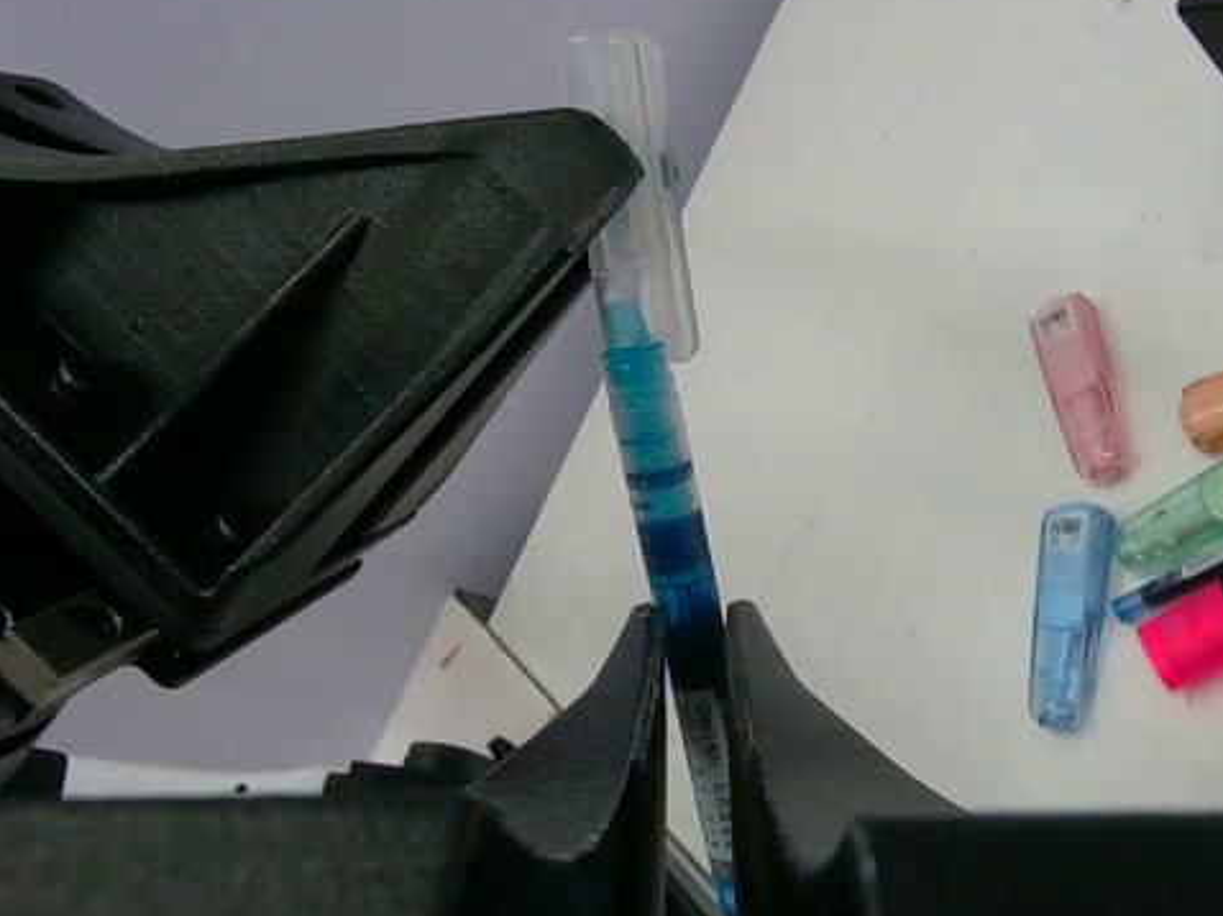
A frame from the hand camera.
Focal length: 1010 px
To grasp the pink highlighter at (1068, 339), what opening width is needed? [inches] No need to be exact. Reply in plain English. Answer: To fit around the pink highlighter at (1068, 339), the fingers should spread 1 in.
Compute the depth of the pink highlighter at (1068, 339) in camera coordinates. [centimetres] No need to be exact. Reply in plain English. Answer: Along the camera's viewing axis, the pink highlighter at (1068, 339) is 41 cm out.
